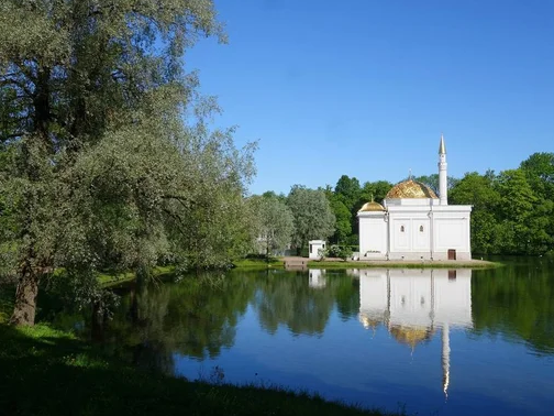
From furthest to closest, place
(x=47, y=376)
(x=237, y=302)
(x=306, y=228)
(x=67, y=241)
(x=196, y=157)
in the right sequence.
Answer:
(x=306, y=228) → (x=237, y=302) → (x=196, y=157) → (x=67, y=241) → (x=47, y=376)

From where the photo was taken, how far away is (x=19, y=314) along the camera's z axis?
14.7 m

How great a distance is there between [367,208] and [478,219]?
64.8 ft

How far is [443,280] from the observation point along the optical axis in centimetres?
4349

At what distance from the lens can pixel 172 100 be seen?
15.1 metres

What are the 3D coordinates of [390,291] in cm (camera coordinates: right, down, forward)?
(759, 554, 3663)

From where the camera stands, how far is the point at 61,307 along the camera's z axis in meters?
22.0

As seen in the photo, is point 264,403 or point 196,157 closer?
point 264,403

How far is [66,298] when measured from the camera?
15519 mm

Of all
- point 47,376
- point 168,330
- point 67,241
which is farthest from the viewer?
point 168,330

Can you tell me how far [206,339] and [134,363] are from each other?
21.8 feet

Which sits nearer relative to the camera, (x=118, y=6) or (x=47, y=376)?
(x=47, y=376)

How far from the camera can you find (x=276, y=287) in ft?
129

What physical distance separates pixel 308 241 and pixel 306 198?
18.8 feet

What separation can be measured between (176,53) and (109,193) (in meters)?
4.92

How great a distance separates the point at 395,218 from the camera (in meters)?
63.1

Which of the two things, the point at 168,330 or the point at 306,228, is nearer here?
the point at 168,330

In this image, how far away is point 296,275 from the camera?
48274 millimetres

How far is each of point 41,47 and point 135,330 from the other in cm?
1226

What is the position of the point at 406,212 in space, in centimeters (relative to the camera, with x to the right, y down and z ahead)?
(1479, 57, 6280)

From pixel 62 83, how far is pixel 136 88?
1.93 metres

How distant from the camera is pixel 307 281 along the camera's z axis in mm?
43763

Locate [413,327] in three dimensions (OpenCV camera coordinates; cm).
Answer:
(594, 518, 2382)
